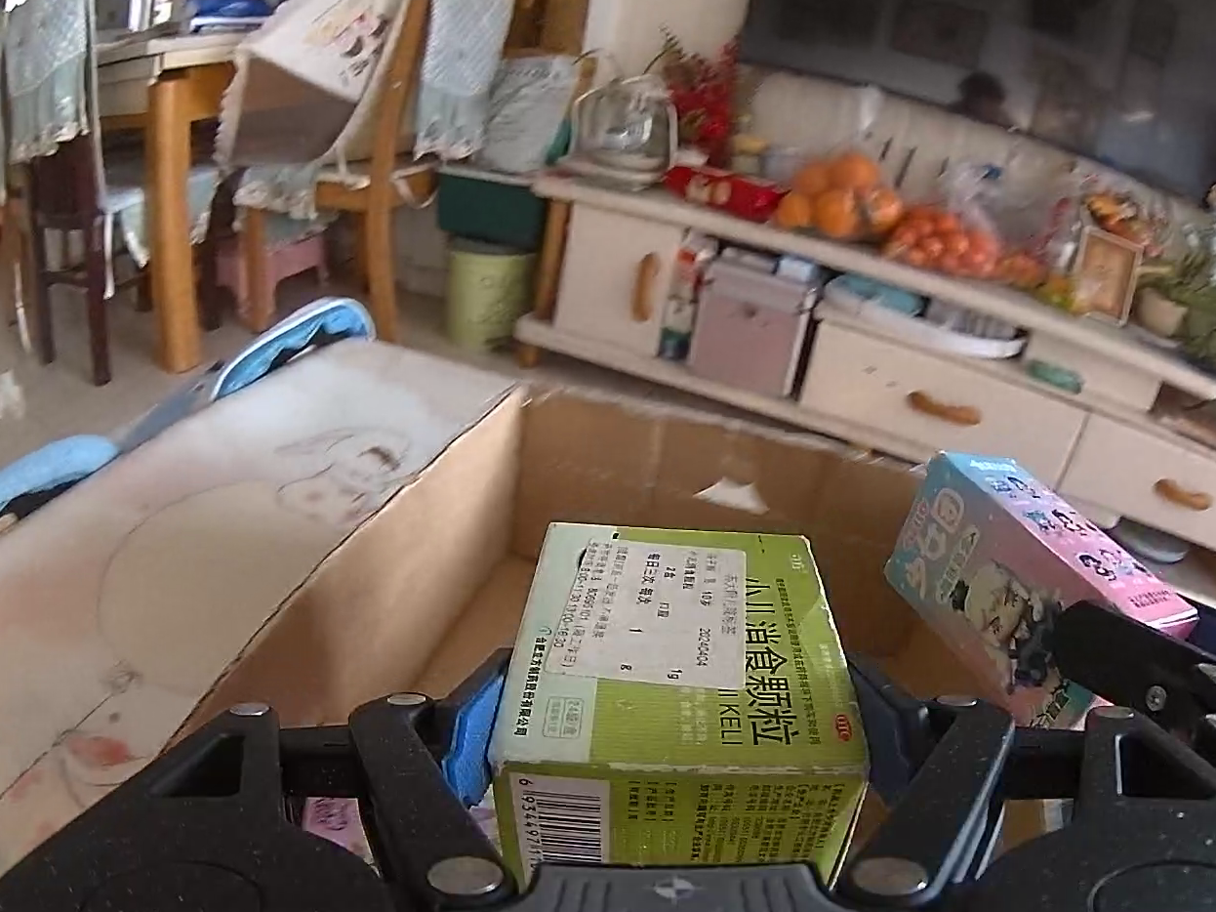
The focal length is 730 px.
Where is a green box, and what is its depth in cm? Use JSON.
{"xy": [683, 661], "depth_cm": 12.7}
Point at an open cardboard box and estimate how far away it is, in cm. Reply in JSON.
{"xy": [449, 515], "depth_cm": 27.3}
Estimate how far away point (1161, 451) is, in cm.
113.4
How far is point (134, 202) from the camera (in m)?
1.075
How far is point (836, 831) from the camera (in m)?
0.114
